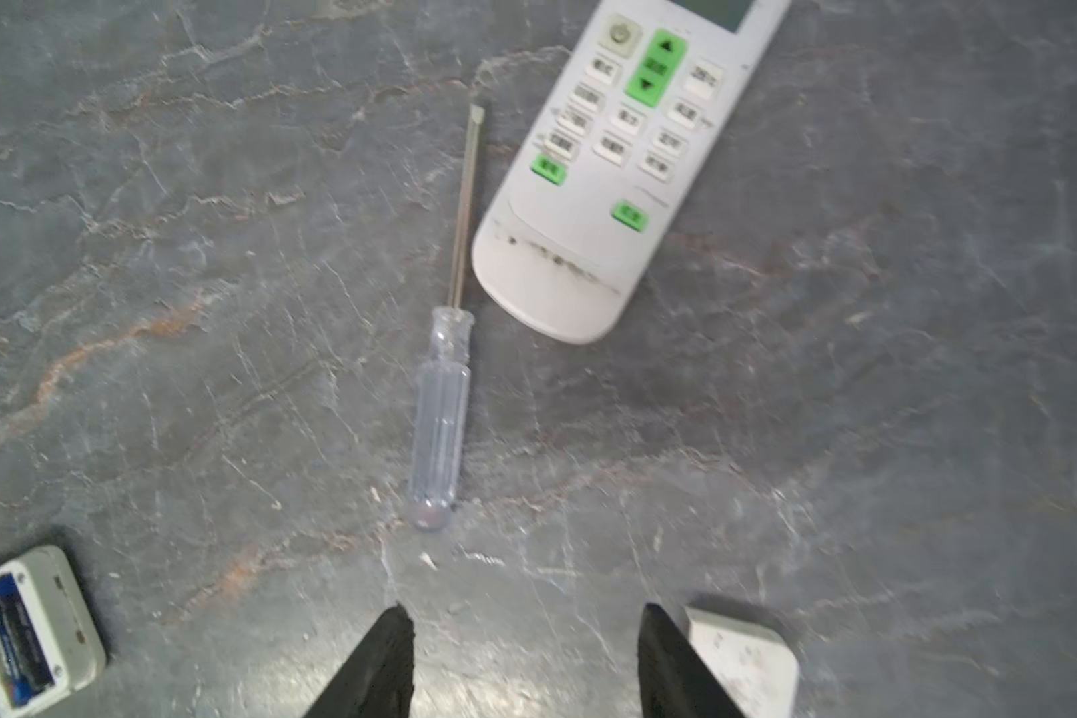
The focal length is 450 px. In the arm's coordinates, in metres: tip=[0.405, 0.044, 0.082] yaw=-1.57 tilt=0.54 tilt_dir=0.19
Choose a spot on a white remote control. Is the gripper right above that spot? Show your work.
White remote control: at (662, 62)
Where the gripper would land: (542, 541)
Gap right in the image ≈ 0.042 m
Gap up in the image ≈ 0.151 m
Image right, in the arm's axes = (cos(yaw), sin(yaw)) = (cos(-1.57), sin(-1.57)) = (0.001, -1.000)
Image up, in the arm's axes = (-sin(yaw), cos(yaw)) = (1.000, 0.001)
Move = gap right × image right + gap up × image up = 0.042 × (0.001, -1.000) + 0.151 × (1.000, 0.001) = (0.151, -0.042) m
Goal = tip + move = (0.405, 0.044) + (0.151, -0.042) = (0.556, 0.002) m
Length of the move = √(0.151² + (-0.042)²) = 0.157 m
Lined up (within 0.02 m)? 0.157 ≥ 0.02, so no
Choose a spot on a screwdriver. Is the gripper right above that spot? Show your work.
Screwdriver: at (444, 371)
Where the gripper would land: (542, 541)
Gap right in the image ≈ -0.035 m
Gap up in the image ≈ 0.058 m
Image right, in the arm's axes = (cos(yaw), sin(yaw)) = (cos(-1.57), sin(-1.57)) = (0.001, -1.000)
Image up, in the arm's axes = (-sin(yaw), cos(yaw)) = (1.000, 0.001)
Move = gap right × image right + gap up × image up = -0.035 × (0.001, -1.000) + 0.058 × (1.000, 0.001) = (0.058, 0.035) m
Goal = tip + move = (0.405, 0.044) + (0.058, 0.035) = (0.463, 0.079) m
Length of the move = √(0.058² + 0.035²) = 0.068 m
Lined up (within 0.02 m)? 0.068 ≥ 0.02, so no
